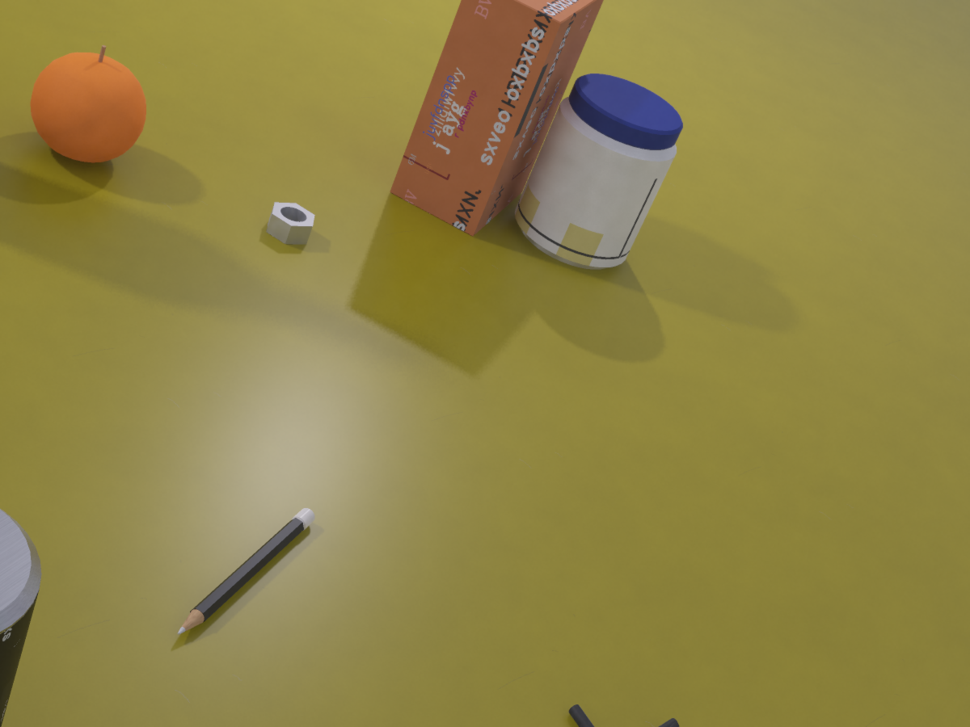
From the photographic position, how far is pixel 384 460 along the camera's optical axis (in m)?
0.79

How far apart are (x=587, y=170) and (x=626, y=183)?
2.8 centimetres

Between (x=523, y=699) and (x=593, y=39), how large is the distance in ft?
2.90

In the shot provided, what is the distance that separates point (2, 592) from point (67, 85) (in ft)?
1.57

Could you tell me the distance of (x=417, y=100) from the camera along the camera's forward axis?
1.18 m

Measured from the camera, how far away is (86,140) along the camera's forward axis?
0.90m

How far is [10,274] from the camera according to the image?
0.81m

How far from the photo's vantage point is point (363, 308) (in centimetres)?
90.6

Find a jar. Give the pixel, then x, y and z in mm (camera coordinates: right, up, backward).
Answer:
[598, 171], at (74, 125, -1004)

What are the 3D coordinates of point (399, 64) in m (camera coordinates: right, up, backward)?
(-0.068, 0.239, -1.226)

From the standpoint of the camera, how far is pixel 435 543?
2.469ft

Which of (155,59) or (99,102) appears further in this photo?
(155,59)

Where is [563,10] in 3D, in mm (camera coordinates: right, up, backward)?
(49, 222, -967)

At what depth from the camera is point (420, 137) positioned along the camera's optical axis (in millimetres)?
1013

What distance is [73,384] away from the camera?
2.468 ft

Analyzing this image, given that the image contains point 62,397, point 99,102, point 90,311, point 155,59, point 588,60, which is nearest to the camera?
point 62,397

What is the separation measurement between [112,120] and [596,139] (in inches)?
12.06

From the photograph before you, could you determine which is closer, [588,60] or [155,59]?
[155,59]
